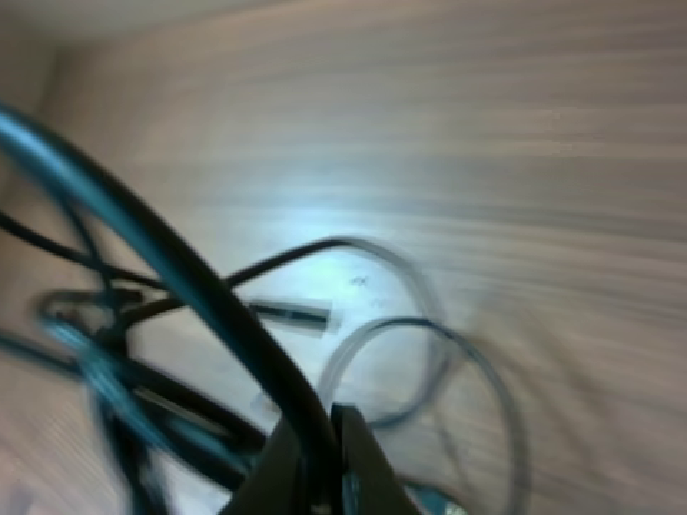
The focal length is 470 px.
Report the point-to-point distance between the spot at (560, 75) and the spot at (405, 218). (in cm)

roughly 15.4 cm

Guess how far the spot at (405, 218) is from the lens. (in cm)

roughly 37.8 cm

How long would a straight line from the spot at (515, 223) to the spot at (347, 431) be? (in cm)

roughly 29.0 cm

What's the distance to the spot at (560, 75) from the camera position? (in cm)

roughly 34.8 cm

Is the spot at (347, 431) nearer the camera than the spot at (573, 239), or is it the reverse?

the spot at (347, 431)

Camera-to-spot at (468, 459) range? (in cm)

roughly 31.1 cm

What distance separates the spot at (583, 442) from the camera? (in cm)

roughly 28.4 cm

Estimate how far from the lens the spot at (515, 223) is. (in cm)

roughly 33.6 cm

